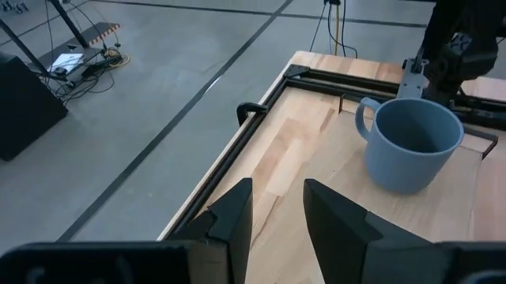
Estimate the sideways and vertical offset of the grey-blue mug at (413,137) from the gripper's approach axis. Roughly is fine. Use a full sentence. To center the grey-blue mug at (413,137) on the tool axis, the gripper moves 19 cm right and 5 cm down.
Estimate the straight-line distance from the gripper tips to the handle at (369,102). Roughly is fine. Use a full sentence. The separation between the fingertips and the handle at (369,102) measures 26 cm.
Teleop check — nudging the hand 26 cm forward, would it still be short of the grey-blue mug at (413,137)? nope
